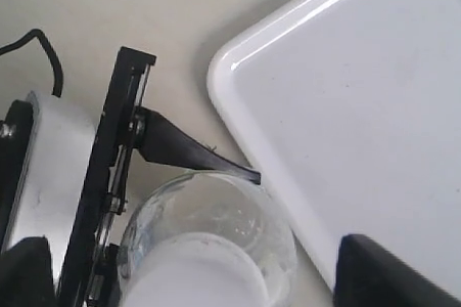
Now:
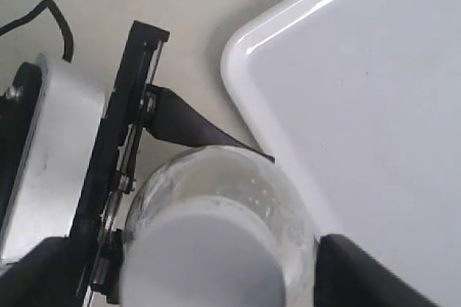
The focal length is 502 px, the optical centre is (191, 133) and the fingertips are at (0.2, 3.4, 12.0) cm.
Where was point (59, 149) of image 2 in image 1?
[52, 183]
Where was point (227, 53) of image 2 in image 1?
[212, 69]
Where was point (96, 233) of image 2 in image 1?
[90, 252]
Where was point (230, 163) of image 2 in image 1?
[217, 192]
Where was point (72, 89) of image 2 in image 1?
[62, 126]
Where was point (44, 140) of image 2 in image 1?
[37, 176]
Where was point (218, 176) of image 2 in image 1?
[206, 205]
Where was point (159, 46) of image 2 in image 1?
[147, 70]
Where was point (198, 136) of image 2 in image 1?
[187, 156]
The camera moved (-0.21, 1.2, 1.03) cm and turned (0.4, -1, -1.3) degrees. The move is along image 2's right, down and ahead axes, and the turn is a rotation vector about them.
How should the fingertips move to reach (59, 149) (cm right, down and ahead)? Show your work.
In image 1: (52, 183)
Lens distortion: small
Without the rotation = (52, 183) rotated by (-0.4, 1, 1.3) degrees = (60, 183)
Shift in y = 183 − 149 = 34 px
Pixels from centre = 183 − 133 = 50 px
Depth = (focal length × move down − pixels from centre × move ahead) / shift = (502 × 1.2 − 50 × 1.03) / 34 = (602.4 − 51.5) / 34 = 550.9 / 34 = 16.2 cm
Right of the camera = (x − centre x) × depth / focal length = (59 − 191) × 16.2 / 502 = -4.3 cm
Down from the camera = (y − centre y) × depth / focal length = (149 − 133) × 16.2 / 502 = 0.5 cm
From the fingertips = (right, down, depth) − fingertips = (-4.3, 0.5, 16.2) − (0.2, 3.4, 12.0) = (-4.5, -2.9, 4.2) cm
Between the fingers? no
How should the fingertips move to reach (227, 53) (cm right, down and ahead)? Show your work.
In image 1: (212, 69)
Lens distortion: small
Without the rotation = (212, 69) rotated by (-0.4, 1, 1.3) degrees = (222, 73)
Shift in y = 73 − 53 = 20 px
Pixels from centre = 73 − 133 = -60 px
Depth = (focal length × move down − pixels from centre × move ahead) / shift = (502 × 1.2 − (-60) × 1.03) / 20 = (602.4 − (-61.8)) / 20 = 664.2 / 20 = 33.2 cm
Right of the camera = (x − centre x) × depth / focal length = (227 − 191) × 33.2 / 502 = 2.4 cm
Down from the camera = (y − centre y) × depth / focal length = (53 − 133) × 33.2 / 502 = -5.3 cm
From the fingertips = (right, down, depth) − fingertips = (2.4, -5.3, 33.2) − (0.2, 3.4, 12.0) = (2.2, -8.7, 21.2) cm
Between the fingers? no
